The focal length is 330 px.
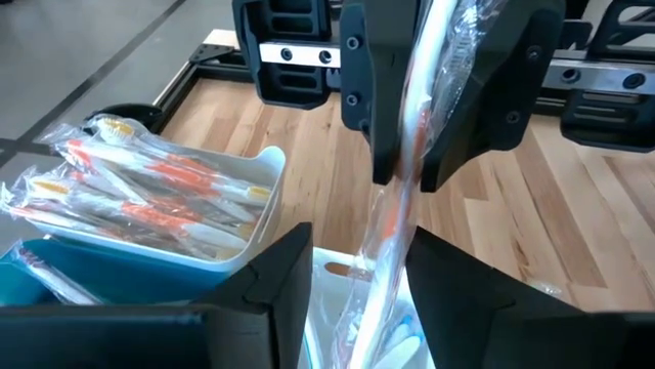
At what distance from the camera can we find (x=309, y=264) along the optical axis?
0.095m

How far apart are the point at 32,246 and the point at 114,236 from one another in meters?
0.064

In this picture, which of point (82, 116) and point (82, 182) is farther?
point (82, 116)

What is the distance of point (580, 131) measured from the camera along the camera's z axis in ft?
0.483

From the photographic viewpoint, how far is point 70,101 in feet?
6.173

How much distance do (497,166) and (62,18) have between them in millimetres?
3370

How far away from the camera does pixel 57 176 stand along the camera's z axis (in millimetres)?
263

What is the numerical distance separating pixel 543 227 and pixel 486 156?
12.4 cm

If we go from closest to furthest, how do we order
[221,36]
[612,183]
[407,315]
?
[407,315] → [612,183] → [221,36]

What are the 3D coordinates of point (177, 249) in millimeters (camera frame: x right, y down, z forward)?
(-125, 51, 271)

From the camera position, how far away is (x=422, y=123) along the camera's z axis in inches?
3.75

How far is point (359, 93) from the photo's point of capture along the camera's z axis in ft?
0.492

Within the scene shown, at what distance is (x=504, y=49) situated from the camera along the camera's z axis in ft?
0.333

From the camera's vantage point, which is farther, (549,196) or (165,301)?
(549,196)

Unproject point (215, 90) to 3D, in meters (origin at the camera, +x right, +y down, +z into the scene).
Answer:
(-0.184, -0.155, 0.532)

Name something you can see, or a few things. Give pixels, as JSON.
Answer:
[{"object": "whitish wrapped toothbrush", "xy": [402, 195]}]

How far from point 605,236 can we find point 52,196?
556 millimetres

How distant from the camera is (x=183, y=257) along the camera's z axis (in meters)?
0.248
